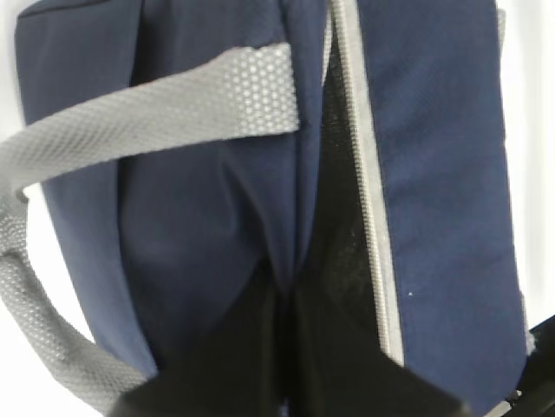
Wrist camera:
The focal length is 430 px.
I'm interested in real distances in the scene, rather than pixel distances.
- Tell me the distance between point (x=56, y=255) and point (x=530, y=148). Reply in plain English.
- The actual distance between point (x=56, y=255) and point (x=530, y=148) is close to 0.475 meters.
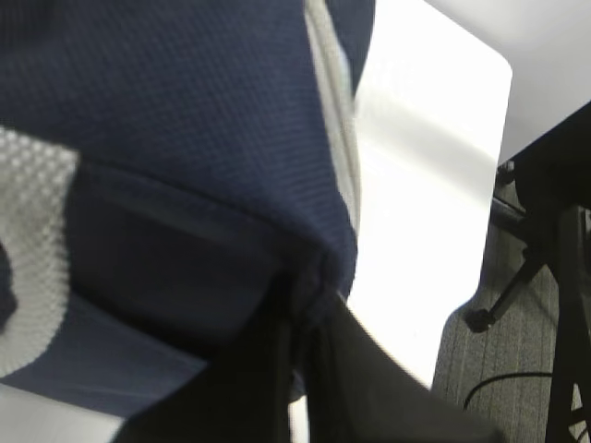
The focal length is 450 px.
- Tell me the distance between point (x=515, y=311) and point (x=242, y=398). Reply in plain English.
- The actual distance between point (x=515, y=311) and point (x=242, y=398) is close to 1.355 meters.
